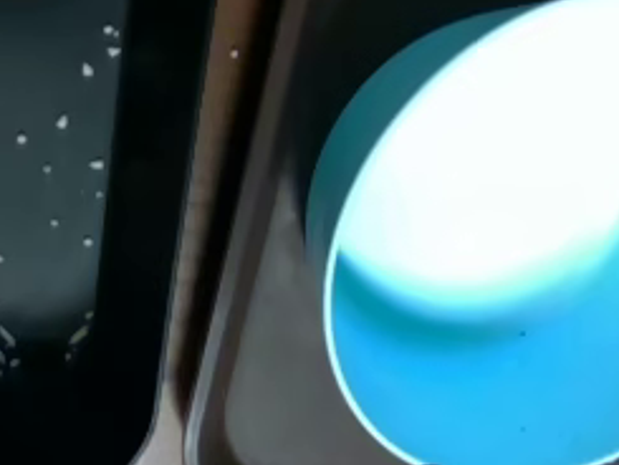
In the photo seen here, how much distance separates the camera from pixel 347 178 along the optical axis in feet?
0.58

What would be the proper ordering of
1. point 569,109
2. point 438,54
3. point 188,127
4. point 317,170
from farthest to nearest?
point 569,109 > point 317,170 > point 438,54 > point 188,127

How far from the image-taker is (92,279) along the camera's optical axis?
0.21 meters

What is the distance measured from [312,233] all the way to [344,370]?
0.03 meters

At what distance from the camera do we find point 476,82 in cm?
22.4

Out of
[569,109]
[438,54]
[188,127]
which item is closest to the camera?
[188,127]

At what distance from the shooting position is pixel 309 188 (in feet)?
0.72

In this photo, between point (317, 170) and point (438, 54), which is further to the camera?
point (317, 170)

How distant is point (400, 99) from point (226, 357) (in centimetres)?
9.1

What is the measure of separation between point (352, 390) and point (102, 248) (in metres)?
0.07

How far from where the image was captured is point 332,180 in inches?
7.53

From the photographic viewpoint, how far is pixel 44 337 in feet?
0.69

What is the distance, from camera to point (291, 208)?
8.71 inches

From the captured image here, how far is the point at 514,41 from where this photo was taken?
223 mm

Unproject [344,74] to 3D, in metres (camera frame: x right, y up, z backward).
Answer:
(0.008, 0.040, -0.211)

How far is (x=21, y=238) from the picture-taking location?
0.20 meters

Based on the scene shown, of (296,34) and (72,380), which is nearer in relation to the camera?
(296,34)

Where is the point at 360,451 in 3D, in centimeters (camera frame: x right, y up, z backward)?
(1.4, -6.7, -26.1)

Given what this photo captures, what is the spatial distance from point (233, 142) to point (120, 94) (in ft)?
0.11

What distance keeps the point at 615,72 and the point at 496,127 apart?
0.03 meters

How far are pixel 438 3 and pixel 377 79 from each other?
0.03 metres

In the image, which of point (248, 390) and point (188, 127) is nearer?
point (188, 127)

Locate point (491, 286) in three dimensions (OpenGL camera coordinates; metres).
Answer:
(0.051, -0.016, -0.251)
